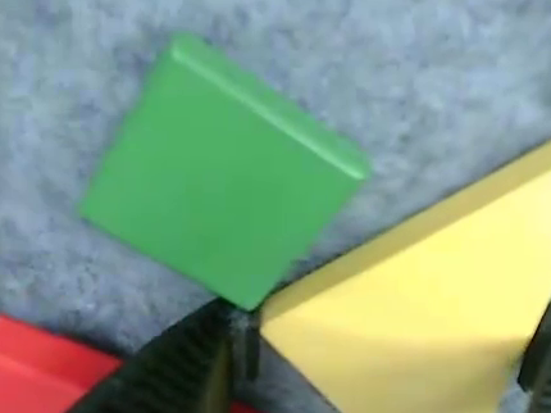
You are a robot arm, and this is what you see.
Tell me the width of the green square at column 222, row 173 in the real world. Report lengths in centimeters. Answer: ~3.4 cm
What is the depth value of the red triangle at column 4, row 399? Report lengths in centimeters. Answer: ~10.3 cm
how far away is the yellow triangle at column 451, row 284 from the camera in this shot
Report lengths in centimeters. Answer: ~9.8 cm
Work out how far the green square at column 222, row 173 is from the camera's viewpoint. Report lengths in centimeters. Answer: ~8.8 cm
